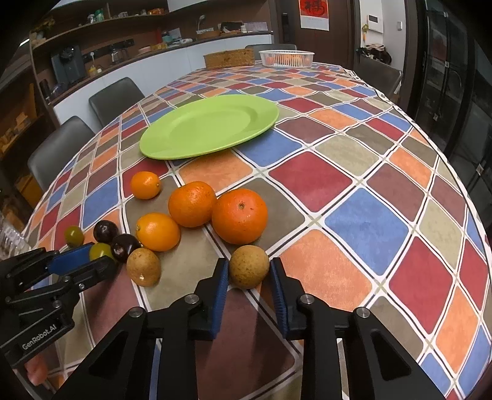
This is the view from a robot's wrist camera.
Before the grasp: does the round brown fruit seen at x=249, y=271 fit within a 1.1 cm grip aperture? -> no
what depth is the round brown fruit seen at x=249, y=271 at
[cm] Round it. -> 11 cm
